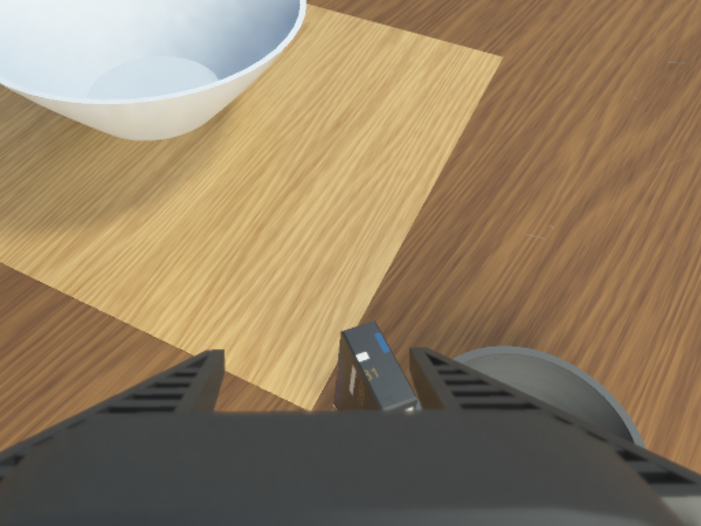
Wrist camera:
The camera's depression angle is 50°.
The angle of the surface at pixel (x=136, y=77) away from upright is 90°.
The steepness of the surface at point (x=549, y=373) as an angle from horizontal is 78°.
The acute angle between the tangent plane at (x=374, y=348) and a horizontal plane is 0°.
